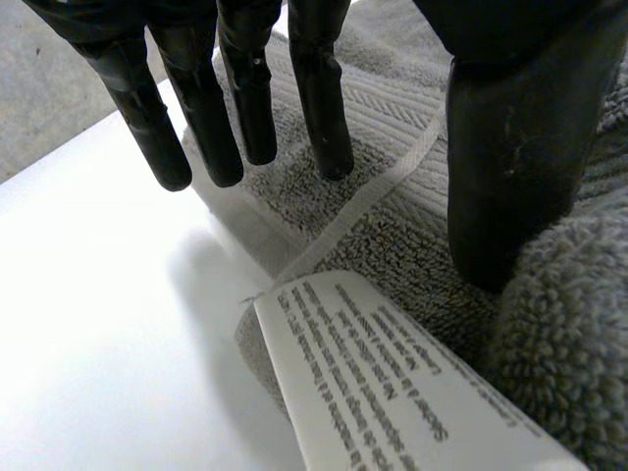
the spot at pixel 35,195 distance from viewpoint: 43 cm
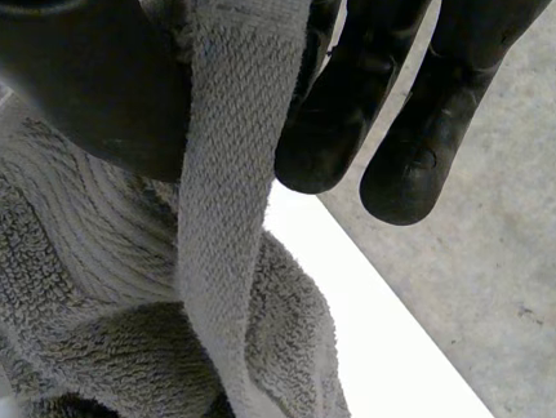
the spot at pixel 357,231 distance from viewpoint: 67 cm
